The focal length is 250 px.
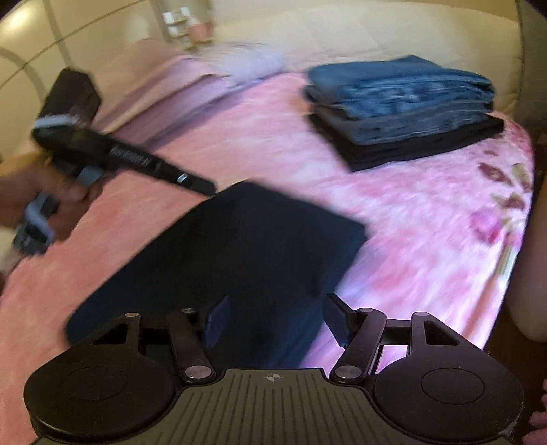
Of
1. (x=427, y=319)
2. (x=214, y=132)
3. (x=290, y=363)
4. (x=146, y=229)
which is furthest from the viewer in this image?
(x=214, y=132)

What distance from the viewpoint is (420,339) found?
6.5cm

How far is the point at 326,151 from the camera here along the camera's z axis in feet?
1.304

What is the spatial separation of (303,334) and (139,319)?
13.9cm

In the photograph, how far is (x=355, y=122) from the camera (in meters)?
0.313

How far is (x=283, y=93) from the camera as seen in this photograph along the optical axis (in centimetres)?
65.7

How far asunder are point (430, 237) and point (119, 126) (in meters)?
0.732

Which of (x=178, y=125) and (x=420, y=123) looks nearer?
(x=420, y=123)

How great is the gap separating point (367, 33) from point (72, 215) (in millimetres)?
868

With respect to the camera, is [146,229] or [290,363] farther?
[146,229]

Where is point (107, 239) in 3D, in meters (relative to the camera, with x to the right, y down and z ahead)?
(-0.297, 0.010, 0.411)

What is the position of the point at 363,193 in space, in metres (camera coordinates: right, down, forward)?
(0.124, -0.051, 0.307)

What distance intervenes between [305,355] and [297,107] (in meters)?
0.545

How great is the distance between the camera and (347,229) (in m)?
0.226

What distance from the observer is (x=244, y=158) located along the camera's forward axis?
0.452 m

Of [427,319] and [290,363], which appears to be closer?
[427,319]

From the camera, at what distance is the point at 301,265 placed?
0.701 feet

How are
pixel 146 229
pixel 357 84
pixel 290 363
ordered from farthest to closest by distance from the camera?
1. pixel 146 229
2. pixel 357 84
3. pixel 290 363

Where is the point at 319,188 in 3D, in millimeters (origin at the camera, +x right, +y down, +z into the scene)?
(72, -62, 338)

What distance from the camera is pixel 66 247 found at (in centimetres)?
45.6

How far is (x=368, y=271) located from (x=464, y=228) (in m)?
0.132

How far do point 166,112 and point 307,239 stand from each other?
0.644 m

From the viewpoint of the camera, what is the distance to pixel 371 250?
0.247 metres
